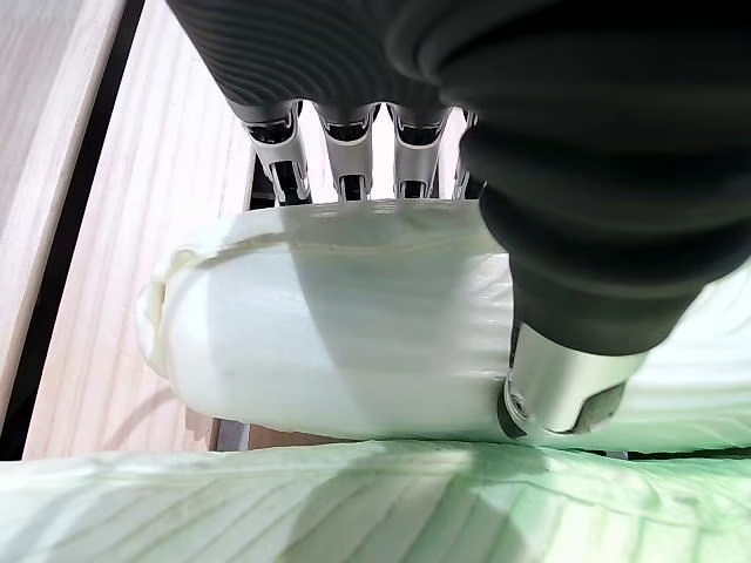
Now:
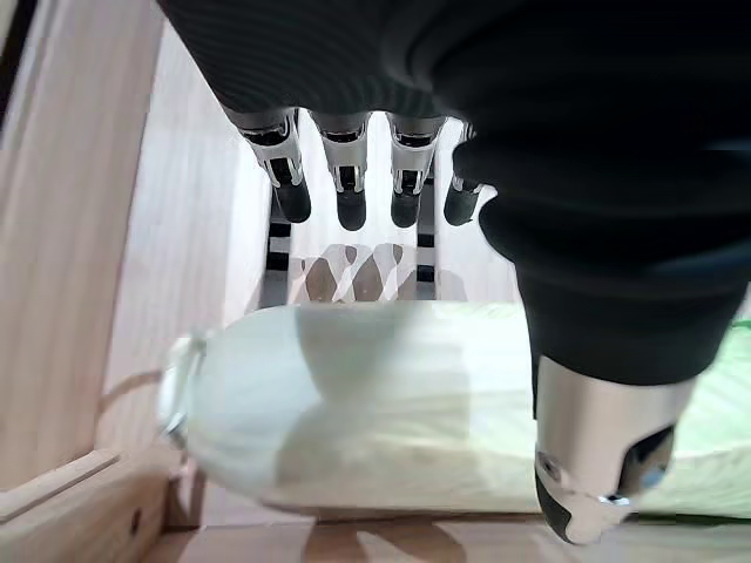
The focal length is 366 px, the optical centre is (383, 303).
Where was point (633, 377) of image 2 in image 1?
on the gripper
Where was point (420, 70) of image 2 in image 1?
on the gripper
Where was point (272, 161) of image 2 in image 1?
on the gripper
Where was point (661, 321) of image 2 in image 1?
on the gripper
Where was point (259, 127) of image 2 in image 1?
on the gripper
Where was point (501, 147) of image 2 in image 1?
on the gripper
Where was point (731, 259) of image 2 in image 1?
on the gripper
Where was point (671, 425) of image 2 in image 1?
on the gripper
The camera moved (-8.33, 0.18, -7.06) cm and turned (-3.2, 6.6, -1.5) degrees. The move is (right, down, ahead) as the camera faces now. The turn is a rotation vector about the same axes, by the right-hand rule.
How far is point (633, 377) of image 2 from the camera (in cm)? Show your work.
Match in image 1: it moves with the camera, so can't triangulate
Estimated depth ≈ 6.6 cm
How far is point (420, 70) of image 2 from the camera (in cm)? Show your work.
Match in image 1: it moves with the camera, so can't triangulate
Estimated depth ≈ 5.9 cm
